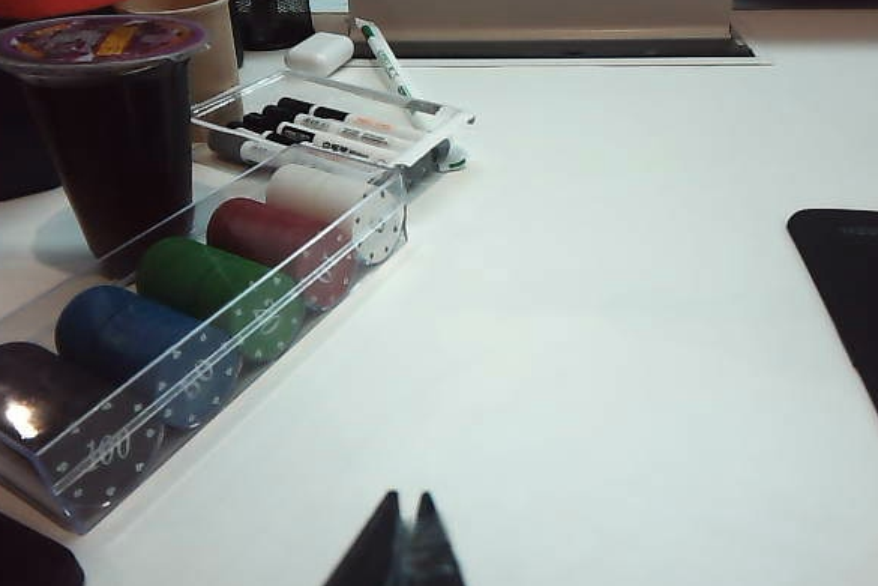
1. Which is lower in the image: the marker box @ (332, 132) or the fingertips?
The fingertips are lower in the image.
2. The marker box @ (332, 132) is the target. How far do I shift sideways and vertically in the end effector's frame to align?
In gripper coordinates, pointing the fingers straight at the marker box @ (332, 132) calls for a shift of 8.5 cm to the left and 7.0 cm down.
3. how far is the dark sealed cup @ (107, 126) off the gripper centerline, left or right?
The lateral offset of the dark sealed cup @ (107, 126) from the gripper fingertips is 15.1 cm to the left.
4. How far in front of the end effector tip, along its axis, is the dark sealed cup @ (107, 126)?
In the gripper's forward direction, the gap from the tips to the dark sealed cup @ (107, 126) measures 21.9 cm.
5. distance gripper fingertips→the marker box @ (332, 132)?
The gap from the gripper tips to the marker box @ (332, 132) is around 37.4 cm.
